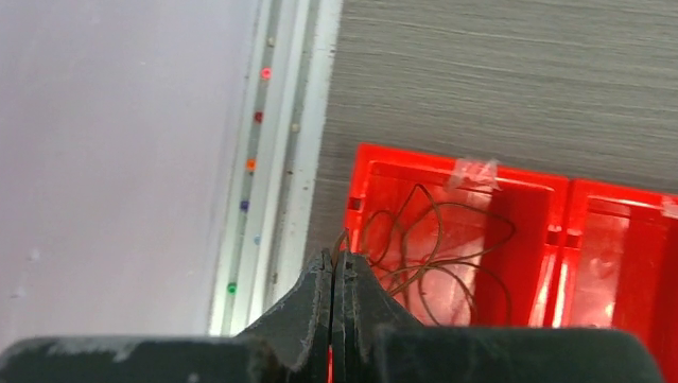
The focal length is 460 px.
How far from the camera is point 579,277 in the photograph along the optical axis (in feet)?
1.05

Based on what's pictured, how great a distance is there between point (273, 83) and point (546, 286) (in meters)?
0.26

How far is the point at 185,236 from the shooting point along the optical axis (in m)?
0.32

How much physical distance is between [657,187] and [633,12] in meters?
0.13

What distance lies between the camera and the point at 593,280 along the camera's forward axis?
31.8 cm

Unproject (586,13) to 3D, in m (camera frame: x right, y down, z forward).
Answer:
(0.179, -0.129, 0.329)

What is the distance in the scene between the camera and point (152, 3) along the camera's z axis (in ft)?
0.79

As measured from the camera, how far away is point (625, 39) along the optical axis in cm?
32.5

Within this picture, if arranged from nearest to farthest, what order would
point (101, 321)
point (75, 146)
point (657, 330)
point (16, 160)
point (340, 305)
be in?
point (340, 305), point (16, 160), point (75, 146), point (101, 321), point (657, 330)

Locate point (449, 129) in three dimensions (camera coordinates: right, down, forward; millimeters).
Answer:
(81, -45, 336)

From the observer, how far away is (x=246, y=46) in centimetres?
38.2

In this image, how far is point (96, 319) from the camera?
0.765 ft

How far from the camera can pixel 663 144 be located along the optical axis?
319mm

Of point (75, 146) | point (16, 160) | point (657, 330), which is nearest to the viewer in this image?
point (16, 160)

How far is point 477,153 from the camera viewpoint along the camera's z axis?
1.093 ft

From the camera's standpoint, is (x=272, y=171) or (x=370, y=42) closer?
(x=370, y=42)

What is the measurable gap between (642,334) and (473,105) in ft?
0.66

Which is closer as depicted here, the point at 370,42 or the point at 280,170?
the point at 370,42

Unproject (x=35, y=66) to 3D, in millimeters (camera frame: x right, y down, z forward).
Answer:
(-113, -46, 172)

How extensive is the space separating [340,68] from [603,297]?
0.25m

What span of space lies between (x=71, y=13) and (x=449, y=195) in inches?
9.79

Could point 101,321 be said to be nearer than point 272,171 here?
Yes
